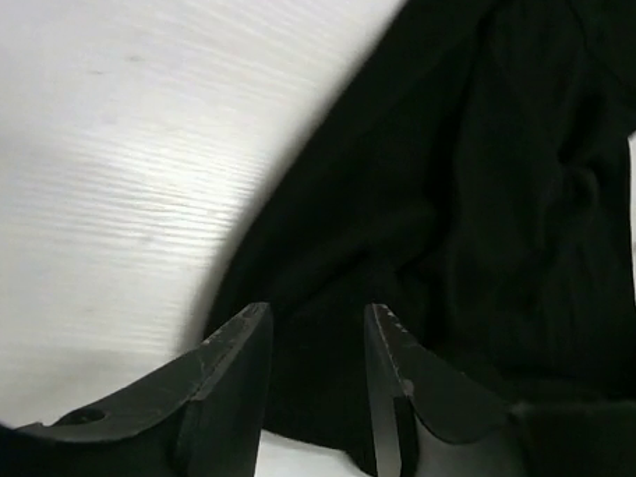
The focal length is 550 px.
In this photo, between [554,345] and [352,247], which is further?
[554,345]

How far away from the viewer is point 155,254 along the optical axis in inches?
7.96

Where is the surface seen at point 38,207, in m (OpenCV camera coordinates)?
(-0.093, -0.010, 0.182)

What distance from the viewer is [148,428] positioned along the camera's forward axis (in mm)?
65

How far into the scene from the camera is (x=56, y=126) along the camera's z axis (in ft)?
0.61

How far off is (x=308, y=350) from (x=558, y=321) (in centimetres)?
18.6

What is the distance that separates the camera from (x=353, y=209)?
9.80 inches

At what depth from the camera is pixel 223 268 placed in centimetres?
21.6

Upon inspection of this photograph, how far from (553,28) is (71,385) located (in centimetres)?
33.9

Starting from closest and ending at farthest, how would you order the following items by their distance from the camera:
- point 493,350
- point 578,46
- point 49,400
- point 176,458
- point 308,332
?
point 176,458 → point 49,400 → point 308,332 → point 493,350 → point 578,46

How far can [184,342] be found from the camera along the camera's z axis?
205mm

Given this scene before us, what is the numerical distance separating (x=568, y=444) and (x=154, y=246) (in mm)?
187

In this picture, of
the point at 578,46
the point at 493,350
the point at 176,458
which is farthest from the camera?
the point at 578,46

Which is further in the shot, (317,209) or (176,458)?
(317,209)

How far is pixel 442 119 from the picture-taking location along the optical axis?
11.23 inches

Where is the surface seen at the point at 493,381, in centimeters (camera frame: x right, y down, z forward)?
(9.4, 7.7, 28.6)

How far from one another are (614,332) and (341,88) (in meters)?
0.26

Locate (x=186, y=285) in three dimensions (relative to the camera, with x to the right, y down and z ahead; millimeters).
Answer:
(-50, 18, 207)

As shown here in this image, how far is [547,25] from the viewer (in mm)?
343

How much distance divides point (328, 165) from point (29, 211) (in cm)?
11.9

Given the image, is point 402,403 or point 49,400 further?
point 49,400

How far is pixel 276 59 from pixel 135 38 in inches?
2.36

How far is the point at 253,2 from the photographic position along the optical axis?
0.768ft
